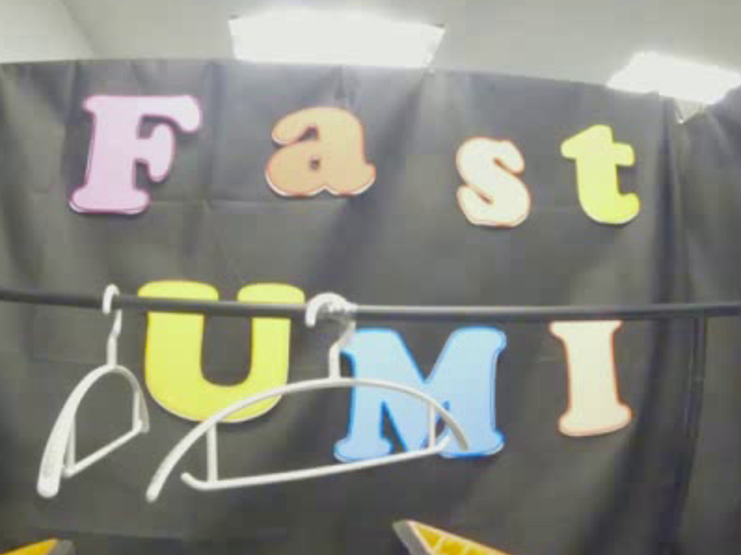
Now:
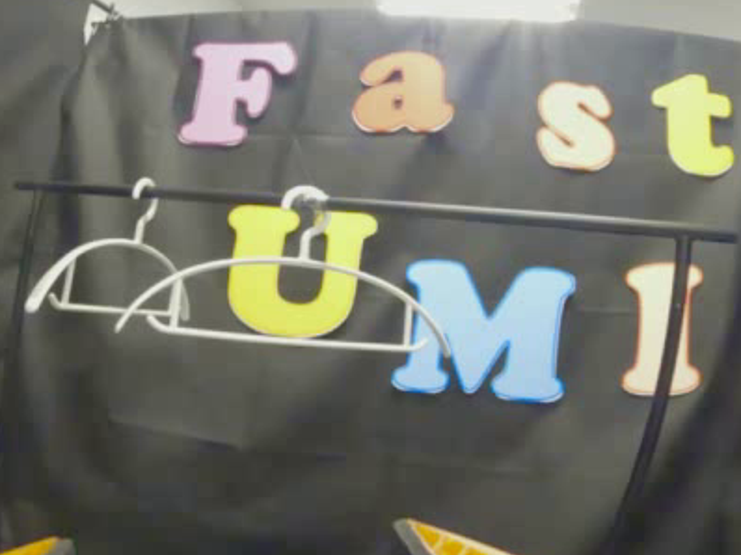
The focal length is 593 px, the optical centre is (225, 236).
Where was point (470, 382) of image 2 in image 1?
[412, 446]
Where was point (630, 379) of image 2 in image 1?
[566, 422]
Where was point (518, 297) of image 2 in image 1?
[452, 357]
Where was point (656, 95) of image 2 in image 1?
[565, 147]
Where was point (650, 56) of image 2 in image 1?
[558, 108]
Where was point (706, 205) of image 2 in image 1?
[617, 253]
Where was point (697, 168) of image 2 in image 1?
[607, 217]
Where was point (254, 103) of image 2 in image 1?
[156, 165]
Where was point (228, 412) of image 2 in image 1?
[163, 509]
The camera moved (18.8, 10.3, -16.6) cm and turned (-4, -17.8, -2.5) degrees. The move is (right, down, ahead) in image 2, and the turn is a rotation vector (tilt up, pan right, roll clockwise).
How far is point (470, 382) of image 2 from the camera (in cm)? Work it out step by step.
Match in image 1: (412, 446)
Lens distortion: too large to triangulate
Depth ≈ 118.1 cm
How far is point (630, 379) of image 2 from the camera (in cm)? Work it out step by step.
Match in image 1: (566, 422)
Lens distortion: too large to triangulate
Depth ≈ 103.7 cm
